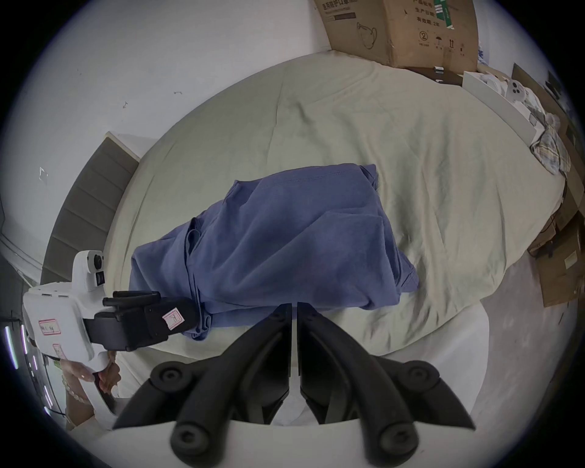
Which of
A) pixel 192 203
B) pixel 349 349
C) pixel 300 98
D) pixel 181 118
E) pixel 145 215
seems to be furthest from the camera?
pixel 181 118

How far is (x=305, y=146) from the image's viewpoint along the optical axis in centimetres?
24.8

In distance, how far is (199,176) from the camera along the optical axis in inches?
12.76

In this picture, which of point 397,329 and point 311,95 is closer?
point 397,329

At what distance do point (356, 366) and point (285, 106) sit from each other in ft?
1.47

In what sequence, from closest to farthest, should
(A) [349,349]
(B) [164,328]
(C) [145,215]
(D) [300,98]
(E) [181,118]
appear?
(A) [349,349], (B) [164,328], (D) [300,98], (C) [145,215], (E) [181,118]

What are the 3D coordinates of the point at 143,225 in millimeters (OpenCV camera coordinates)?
(-405, -24, 357)

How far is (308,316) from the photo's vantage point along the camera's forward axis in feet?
0.28

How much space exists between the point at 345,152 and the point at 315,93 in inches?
9.67

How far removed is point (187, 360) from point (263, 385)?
22.1cm

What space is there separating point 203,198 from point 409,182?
0.32 meters

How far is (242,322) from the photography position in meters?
0.17

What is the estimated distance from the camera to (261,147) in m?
0.28

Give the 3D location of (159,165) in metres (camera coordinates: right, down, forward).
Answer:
(-0.513, -0.267, 0.505)

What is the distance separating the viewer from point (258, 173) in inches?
10.12

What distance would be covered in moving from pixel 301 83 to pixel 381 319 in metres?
0.58

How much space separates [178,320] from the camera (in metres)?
0.14

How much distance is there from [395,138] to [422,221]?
138 mm

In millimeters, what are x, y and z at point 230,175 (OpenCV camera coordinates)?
(-110, -103, 281)

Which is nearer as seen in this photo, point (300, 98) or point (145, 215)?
point (300, 98)

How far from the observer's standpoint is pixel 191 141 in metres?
0.46

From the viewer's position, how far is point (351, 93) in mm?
281
